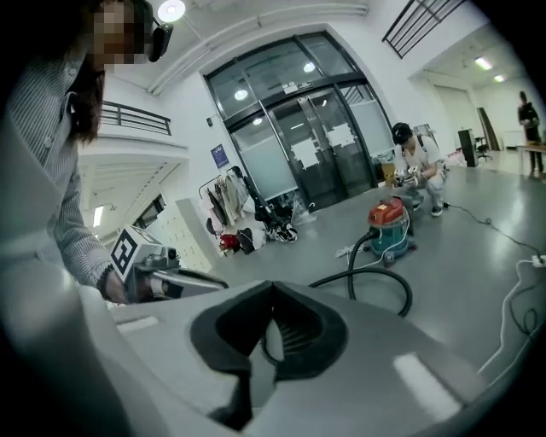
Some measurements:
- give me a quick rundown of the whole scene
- It's a bright indoor hall with white walls and big glass doors at the back, seen through a fisheye lens with dark gripper jaws up front. A person in a striped shirt stands close on the left holding a device with a square black-and-white marker, and another person is crouched near a red and teal vacuum-like machine. Clothes hang on a rack by the wall, with bags and other items on the floor next to it.
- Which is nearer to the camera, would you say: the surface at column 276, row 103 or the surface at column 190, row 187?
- the surface at column 276, row 103
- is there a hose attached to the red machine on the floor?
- Yes, a dark hose runs from it across the floor.
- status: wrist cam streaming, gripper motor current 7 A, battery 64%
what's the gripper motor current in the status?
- 7 A
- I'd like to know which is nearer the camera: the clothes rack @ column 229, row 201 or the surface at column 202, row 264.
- the clothes rack @ column 229, row 201
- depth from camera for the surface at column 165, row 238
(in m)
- 3.80m
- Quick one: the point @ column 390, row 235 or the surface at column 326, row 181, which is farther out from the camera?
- the surface at column 326, row 181
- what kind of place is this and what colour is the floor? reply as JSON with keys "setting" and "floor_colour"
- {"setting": "large indoor hall", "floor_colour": "grey"}
